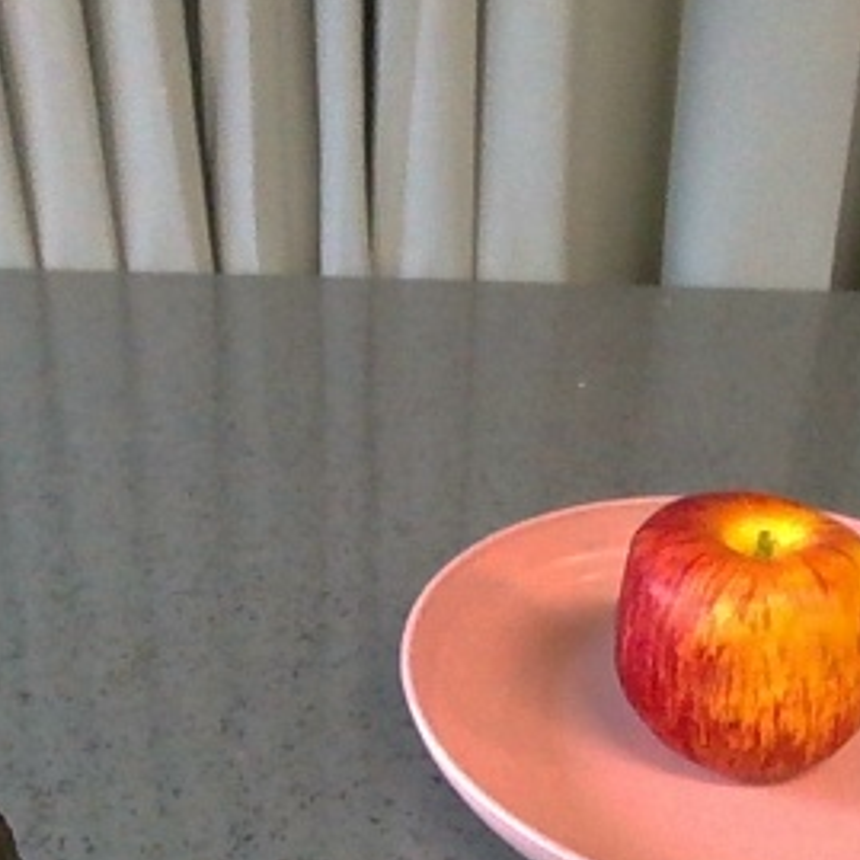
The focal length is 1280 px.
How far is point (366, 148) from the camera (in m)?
0.70
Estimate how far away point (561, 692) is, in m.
0.37
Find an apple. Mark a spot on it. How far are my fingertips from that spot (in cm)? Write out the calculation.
Where the fingertips would meet: pixel (533, 830), depth ≈ 10.2 cm
Apple: pixel (752, 625), depth ≈ 30.5 cm
Forward = object depth - fingertip depth = 30.5 - 10.2 = 20.3 cm
Right of the fingertips ≈ 7.0 cm
Down from the fingertips ≈ -0.6 cm
Straight-line distance = √(forward² + right² + down²) = √(20.3² + 7.0² + (-0.6)²) = 21.5 cm
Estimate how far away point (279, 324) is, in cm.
66.5
